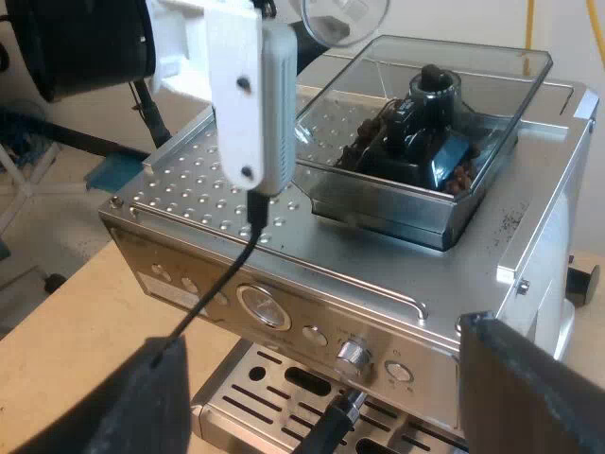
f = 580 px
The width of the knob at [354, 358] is 20 millimeters.
